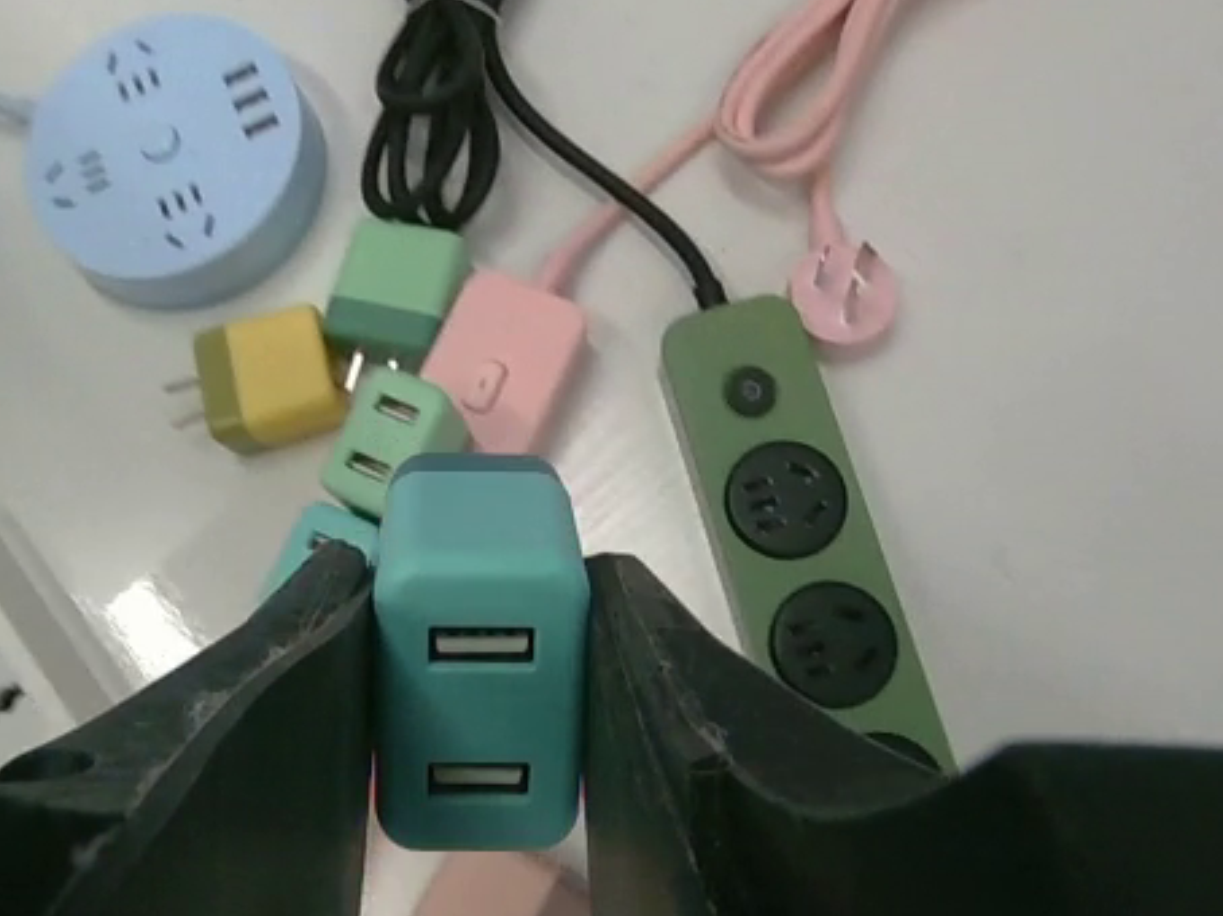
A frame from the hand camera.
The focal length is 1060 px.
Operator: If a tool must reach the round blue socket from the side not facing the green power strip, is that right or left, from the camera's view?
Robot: left
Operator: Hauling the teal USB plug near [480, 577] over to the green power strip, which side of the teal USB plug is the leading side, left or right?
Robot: right
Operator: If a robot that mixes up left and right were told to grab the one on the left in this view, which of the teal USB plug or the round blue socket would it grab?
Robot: the teal USB plug
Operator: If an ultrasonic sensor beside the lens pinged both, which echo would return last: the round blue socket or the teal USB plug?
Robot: the round blue socket
